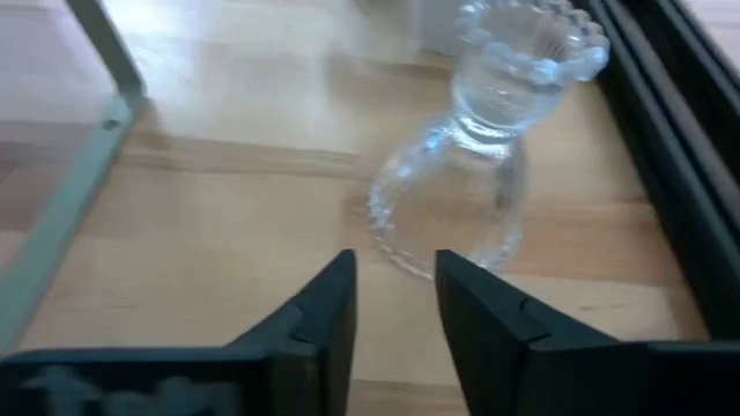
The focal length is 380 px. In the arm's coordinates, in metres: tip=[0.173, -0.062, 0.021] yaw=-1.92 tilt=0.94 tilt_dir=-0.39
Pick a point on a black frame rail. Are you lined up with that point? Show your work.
Black frame rail: at (653, 104)
Where the gripper would land if lowered vertically: (389, 318)
Error right in the image ≈ 0.144 m
Error up in the image ≈ 0.113 m
Image right, in the arm's axes = (cos(yaw), sin(yaw)) = (cos(-1.92), sin(-1.92)) = (-0.342, -0.940)
Image up, in the arm's axes = (-sin(yaw), cos(yaw)) = (0.940, -0.342)
Move = error right * image right + error up * image up = 0.144 * (-0.342, -0.940) + 0.113 * (0.940, -0.342) = (0.057, -0.174) m
Goal = tip + move = (0.173, -0.062) + (0.057, -0.174) = (0.230, -0.236) m
Distance to move = sqrt(0.057^2 + (-0.174)^2) = 0.183 m
Lined up (within 0.02 m)? 0.183 >= 0.02, so no
